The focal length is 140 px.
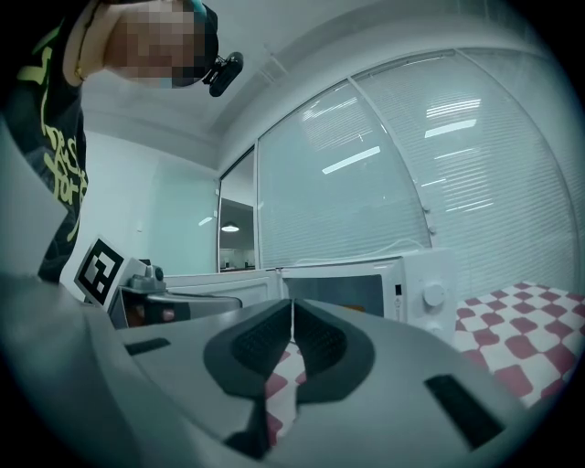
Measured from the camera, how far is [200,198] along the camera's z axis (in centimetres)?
161.0

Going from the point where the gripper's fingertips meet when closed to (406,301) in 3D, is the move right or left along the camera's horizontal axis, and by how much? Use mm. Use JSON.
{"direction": "right", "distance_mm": 219}

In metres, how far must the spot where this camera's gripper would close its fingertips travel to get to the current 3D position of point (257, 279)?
0.28

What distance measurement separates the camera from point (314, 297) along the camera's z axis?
22.08 inches

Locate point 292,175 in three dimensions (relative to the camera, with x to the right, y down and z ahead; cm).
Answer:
(0.8, -41.6, 95.1)

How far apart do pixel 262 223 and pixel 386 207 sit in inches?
33.54

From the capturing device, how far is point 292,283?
1.484 ft

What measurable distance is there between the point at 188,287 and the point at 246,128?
6.741 feet

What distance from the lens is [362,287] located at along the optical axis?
0.50 metres

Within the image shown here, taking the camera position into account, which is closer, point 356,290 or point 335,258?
point 356,290

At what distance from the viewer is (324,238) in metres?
0.75

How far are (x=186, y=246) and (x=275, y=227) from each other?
1.16 m

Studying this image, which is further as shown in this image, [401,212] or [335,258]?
[335,258]

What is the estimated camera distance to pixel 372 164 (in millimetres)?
615

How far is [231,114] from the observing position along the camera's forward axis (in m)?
1.79

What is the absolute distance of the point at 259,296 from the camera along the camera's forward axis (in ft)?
1.18

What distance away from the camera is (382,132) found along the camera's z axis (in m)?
0.58

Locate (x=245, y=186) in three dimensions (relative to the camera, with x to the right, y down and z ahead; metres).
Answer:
(-0.643, -0.649, 1.850)

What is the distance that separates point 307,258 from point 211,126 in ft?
8.85

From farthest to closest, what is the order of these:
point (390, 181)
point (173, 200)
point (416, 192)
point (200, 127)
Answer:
1. point (200, 127)
2. point (173, 200)
3. point (390, 181)
4. point (416, 192)

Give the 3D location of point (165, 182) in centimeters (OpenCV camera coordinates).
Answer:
(-152.5, -61.7, 128.9)

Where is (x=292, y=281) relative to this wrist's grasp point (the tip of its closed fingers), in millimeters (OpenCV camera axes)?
(11, 109, 343)

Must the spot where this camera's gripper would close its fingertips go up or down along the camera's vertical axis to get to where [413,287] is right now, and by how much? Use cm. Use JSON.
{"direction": "down", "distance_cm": 4.2}

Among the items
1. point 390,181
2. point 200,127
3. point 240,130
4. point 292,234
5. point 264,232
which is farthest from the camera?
point 200,127

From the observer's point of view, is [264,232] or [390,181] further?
[264,232]

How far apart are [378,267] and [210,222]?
1866 mm

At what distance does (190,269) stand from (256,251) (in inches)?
36.74
